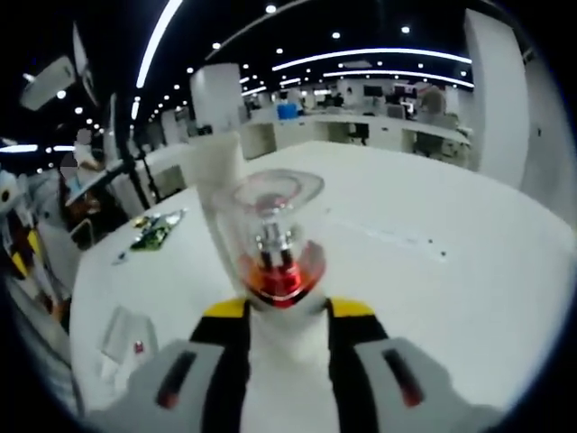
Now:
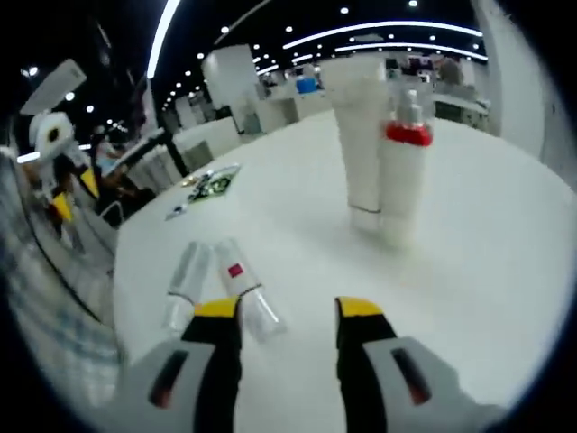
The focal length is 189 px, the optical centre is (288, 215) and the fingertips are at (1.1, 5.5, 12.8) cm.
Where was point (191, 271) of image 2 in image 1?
[115, 335]
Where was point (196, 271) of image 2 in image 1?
[119, 336]
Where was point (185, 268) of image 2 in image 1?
[110, 332]
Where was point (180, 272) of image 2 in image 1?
[108, 334]
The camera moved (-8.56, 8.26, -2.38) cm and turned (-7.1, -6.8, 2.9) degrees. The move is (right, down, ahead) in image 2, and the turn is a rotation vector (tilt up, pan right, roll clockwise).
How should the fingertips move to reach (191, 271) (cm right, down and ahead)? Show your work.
Same point in image 1: (115, 335)
Lens distortion: too large to triangulate
Depth ≈ 18.8 cm
Right of the camera ≈ -11.0 cm
Down from the camera ≈ 6.4 cm
From the fingertips = (right, down, depth) − fingertips = (-11.0, 6.4, 18.8) − (1.1, 5.5, 12.8) = (-12.1, 0.9, 6.0) cm
Between the fingers? no
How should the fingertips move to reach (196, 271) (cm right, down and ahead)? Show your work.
Same point in image 1: (119, 336)
Lens distortion: too large to triangulate
Depth ≈ 19.3 cm
Right of the camera ≈ -10.7 cm
Down from the camera ≈ 6.6 cm
From the fingertips = (right, down, depth) − fingertips = (-10.7, 6.6, 19.3) − (1.1, 5.5, 12.8) = (-11.8, 1.1, 6.5) cm
Between the fingers? no
